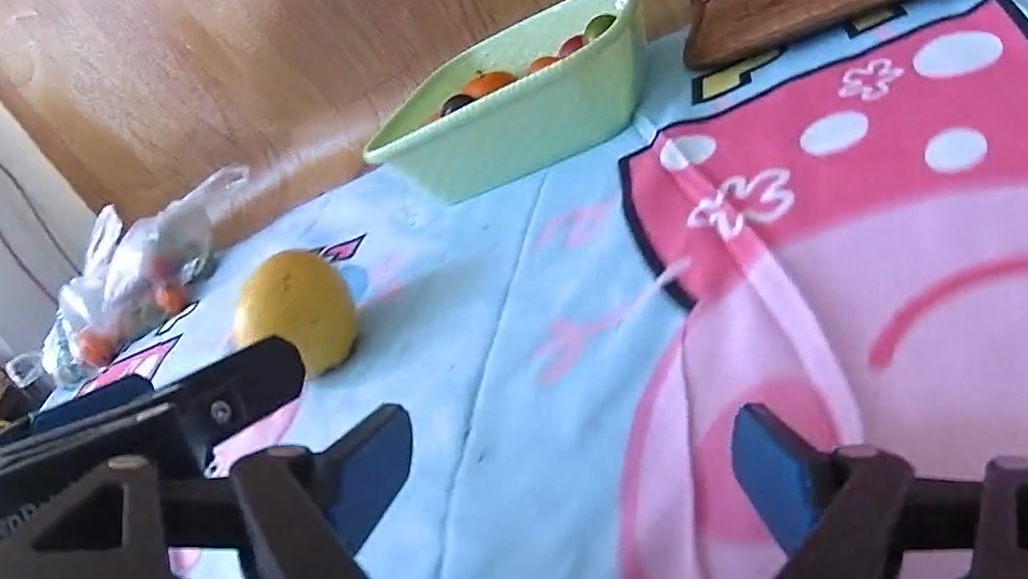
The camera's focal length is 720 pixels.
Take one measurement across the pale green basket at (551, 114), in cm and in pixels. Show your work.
Actual span: about 16.0 cm
Edge pixels: (379, 165), (644, 43)
Apparent span = sqrt((644 - 379)^2 + (165 - 43)^2) = 292 px
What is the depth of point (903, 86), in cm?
26.3
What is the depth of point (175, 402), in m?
0.141
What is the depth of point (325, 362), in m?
0.323
